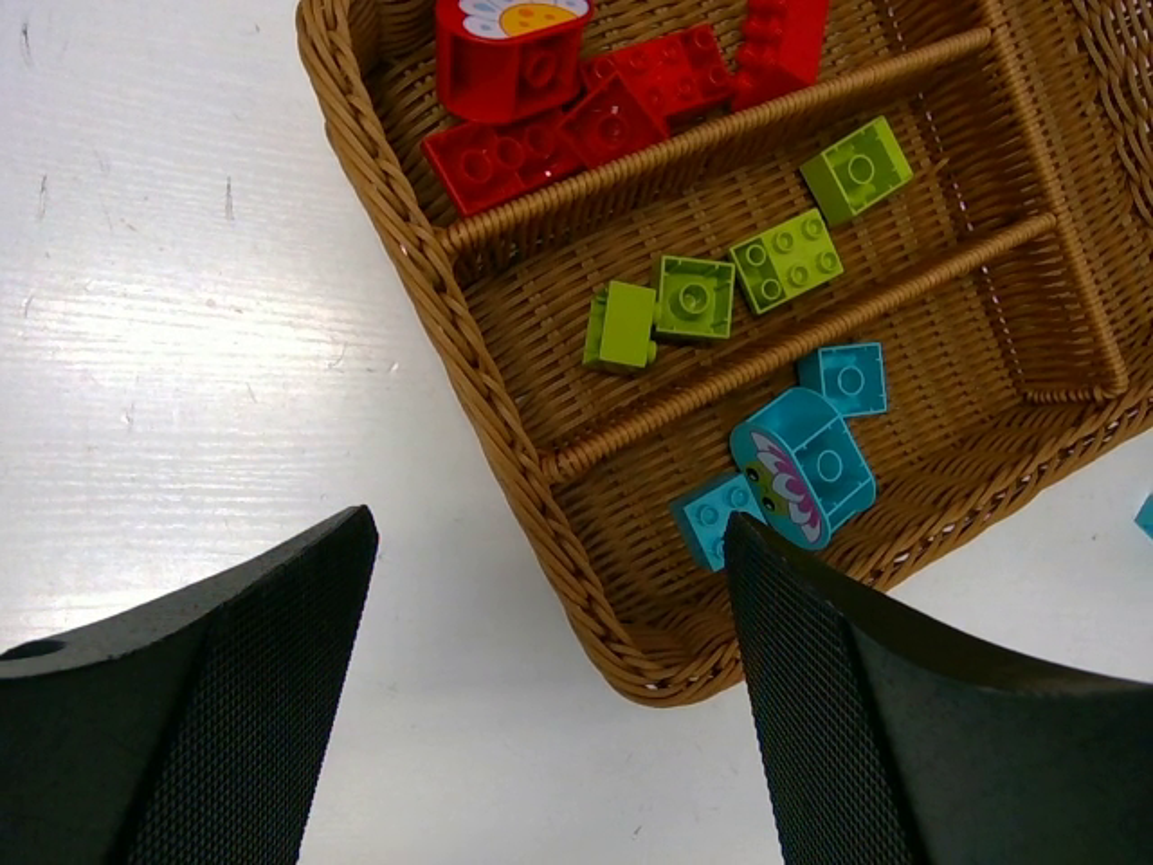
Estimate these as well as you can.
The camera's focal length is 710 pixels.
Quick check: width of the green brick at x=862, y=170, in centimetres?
Roughly 4.3 cm
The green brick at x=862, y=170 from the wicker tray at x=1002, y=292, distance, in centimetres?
Roughly 10.0 cm
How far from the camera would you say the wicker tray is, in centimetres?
Roughly 34.4 cm
